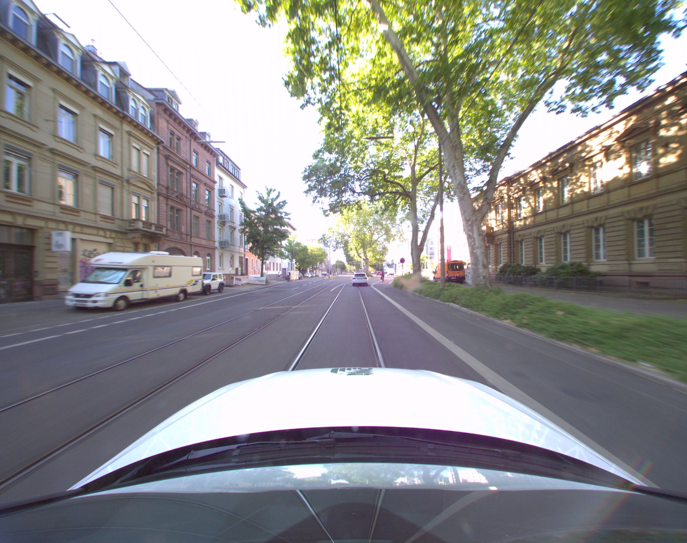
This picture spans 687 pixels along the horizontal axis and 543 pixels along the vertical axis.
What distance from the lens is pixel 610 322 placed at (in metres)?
4.70

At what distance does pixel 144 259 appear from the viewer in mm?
12920

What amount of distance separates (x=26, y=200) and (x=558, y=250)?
33.5 metres

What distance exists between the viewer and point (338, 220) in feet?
195

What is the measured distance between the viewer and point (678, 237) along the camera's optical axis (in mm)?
12488

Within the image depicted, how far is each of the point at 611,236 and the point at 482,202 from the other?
36.9 ft

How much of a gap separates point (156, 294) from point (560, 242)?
2749cm

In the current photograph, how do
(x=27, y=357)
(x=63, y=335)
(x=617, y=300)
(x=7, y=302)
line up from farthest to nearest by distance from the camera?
1. (x=7, y=302)
2. (x=617, y=300)
3. (x=63, y=335)
4. (x=27, y=357)

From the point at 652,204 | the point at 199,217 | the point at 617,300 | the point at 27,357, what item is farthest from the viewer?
the point at 199,217

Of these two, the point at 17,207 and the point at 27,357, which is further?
the point at 17,207

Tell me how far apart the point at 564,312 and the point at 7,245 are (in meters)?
22.8

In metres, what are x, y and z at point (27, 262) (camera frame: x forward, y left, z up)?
(13.89, 17.36, 0.40)

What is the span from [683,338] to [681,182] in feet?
47.5

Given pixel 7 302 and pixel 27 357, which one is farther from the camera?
pixel 7 302

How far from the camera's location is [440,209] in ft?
46.8

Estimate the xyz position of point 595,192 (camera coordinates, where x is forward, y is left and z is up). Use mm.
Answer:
(17020, -16400, 5053)

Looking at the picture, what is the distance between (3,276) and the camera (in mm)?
12636

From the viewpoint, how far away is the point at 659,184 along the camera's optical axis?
1328cm

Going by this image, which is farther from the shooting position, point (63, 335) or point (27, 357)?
point (63, 335)

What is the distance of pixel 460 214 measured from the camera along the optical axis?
37.4 feet

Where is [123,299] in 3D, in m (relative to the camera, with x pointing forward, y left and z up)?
(11.95, 10.47, -1.35)

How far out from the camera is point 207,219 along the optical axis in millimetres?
30492

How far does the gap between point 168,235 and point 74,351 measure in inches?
856
